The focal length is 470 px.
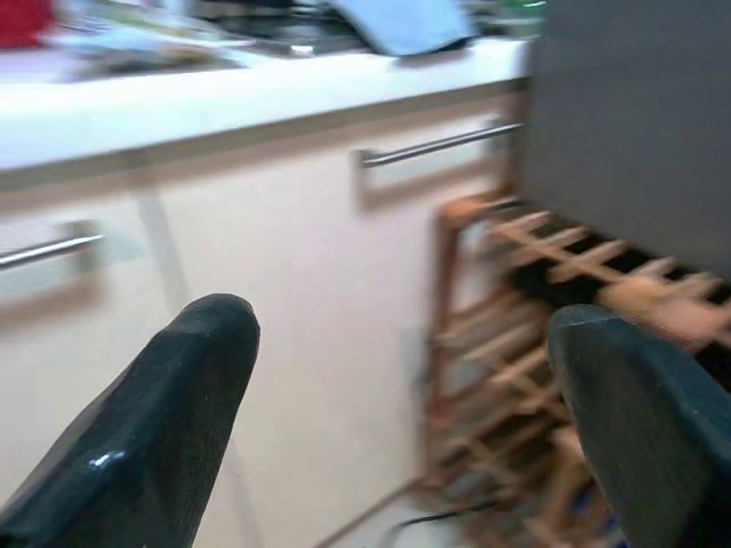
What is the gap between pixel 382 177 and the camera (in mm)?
491

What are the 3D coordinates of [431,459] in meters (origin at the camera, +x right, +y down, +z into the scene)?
(0.111, 0.334, 0.837)

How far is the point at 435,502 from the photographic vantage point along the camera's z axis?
866 mm

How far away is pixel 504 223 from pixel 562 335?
1.549ft

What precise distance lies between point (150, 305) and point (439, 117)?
347 millimetres

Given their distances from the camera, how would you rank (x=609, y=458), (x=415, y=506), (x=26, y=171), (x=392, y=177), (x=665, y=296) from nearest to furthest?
(x=609, y=458) → (x=26, y=171) → (x=665, y=296) → (x=392, y=177) → (x=415, y=506)

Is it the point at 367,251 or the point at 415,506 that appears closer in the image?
the point at 367,251

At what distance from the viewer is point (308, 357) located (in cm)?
55.3

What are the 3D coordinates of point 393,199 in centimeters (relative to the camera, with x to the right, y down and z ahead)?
(2.6, -8.5, 51.4)

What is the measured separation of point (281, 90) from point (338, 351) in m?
0.32

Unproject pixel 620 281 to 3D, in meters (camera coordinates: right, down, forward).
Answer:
(0.228, 0.005, 0.417)

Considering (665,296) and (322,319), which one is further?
(322,319)

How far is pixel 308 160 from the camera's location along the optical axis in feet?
1.43

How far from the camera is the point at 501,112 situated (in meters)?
0.52

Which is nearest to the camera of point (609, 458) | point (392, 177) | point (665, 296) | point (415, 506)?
point (609, 458)

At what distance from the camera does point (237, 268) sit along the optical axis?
443mm

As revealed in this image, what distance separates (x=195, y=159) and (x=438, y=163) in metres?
0.27

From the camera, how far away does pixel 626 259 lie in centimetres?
45.7

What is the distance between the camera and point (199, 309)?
0.09m

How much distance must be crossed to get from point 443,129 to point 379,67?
0.11 meters

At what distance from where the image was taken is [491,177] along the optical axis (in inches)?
22.60

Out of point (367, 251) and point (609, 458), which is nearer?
point (609, 458)

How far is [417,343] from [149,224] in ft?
1.34
